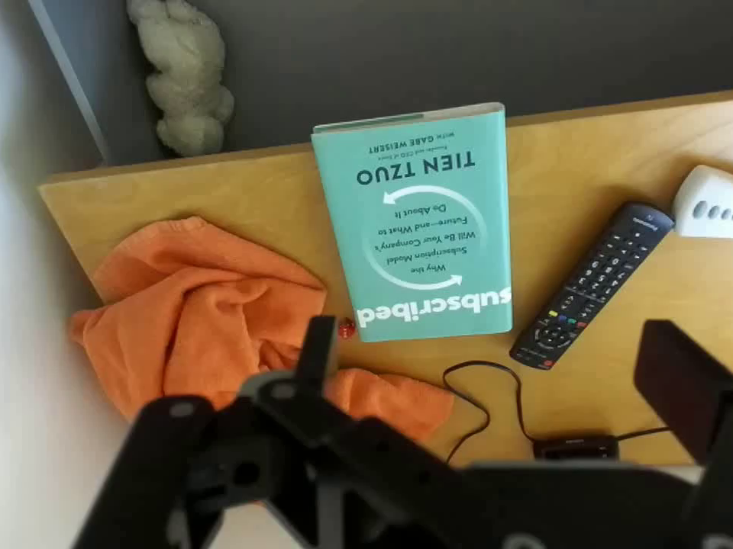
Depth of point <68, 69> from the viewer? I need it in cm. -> 55.9 centimetres.
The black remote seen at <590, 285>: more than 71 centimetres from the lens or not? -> No.
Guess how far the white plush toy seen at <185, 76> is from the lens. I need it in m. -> 0.636 metres.
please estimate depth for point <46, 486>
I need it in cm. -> 62.7 centimetres.
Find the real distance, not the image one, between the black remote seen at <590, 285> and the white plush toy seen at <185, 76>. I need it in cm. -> 48.9 centimetres.
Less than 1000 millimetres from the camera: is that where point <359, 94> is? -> Yes.
